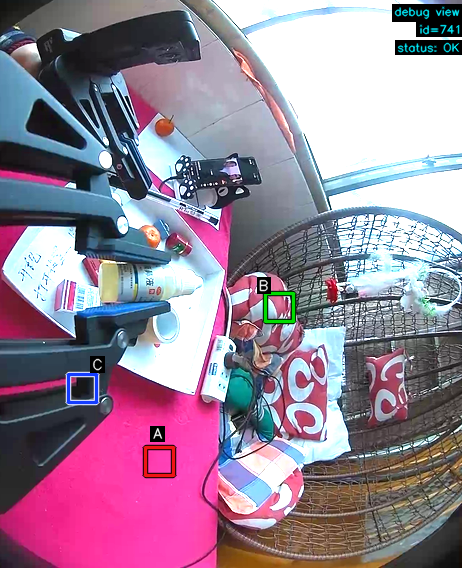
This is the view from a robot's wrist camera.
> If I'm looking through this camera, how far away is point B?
Approximately 21.4 in
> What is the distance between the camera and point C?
Approximately 2.4 in
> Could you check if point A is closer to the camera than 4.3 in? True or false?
False
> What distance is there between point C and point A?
Approximately 11.7 in
